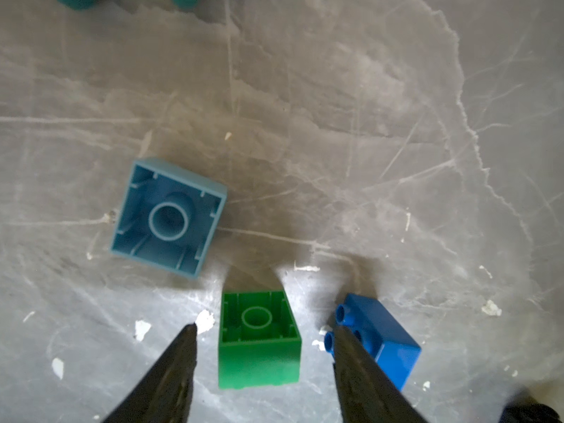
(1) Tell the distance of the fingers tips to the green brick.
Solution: 0.4cm
